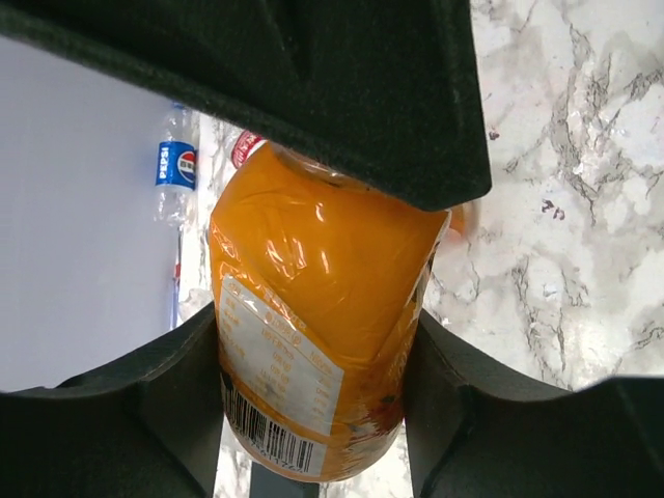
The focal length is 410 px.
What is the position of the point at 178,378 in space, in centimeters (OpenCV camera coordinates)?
(-3.4, 2.7, 8.7)

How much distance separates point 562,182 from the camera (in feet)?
1.036

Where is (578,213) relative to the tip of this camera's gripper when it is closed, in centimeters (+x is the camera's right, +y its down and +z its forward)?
(19.2, -5.0, 15.8)

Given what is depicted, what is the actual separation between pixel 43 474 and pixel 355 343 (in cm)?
5.8

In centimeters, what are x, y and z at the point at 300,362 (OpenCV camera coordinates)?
(-0.8, 2.6, 9.6)

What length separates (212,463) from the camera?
0.111m

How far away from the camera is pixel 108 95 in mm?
666

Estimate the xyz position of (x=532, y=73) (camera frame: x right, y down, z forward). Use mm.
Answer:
(165, -151, 336)

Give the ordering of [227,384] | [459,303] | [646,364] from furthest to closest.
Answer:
[459,303] → [646,364] → [227,384]

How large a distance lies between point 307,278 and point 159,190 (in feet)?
2.243

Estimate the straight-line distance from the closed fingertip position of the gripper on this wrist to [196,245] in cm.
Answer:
60.1

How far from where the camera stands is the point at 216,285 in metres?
0.104

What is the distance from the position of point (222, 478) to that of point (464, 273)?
0.496 meters

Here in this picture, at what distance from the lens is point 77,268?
0.648 meters

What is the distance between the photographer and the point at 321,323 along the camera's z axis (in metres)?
0.090

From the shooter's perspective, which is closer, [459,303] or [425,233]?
[425,233]

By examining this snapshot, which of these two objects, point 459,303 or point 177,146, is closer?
point 459,303

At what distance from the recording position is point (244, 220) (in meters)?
0.093

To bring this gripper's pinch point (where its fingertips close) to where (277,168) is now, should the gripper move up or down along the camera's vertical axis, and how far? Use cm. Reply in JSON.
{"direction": "up", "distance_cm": 3.8}

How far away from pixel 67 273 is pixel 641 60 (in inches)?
29.60

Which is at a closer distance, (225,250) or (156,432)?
(156,432)

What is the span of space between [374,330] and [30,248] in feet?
2.273

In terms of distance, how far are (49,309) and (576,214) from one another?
71.3 centimetres

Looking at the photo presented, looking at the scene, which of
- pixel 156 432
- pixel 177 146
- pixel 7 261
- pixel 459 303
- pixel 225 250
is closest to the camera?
pixel 156 432

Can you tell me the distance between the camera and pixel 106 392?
0.064 m

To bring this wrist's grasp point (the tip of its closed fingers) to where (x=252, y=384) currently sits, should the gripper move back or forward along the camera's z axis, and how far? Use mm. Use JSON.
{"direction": "back", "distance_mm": 42}

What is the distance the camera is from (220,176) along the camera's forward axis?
26.07 inches
